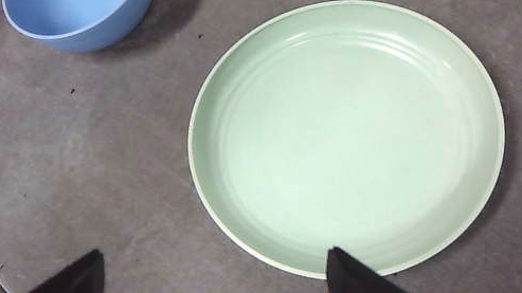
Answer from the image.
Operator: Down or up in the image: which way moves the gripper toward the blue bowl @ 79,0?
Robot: up
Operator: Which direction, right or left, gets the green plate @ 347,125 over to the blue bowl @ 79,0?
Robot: left
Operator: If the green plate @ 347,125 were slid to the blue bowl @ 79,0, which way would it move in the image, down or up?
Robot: up
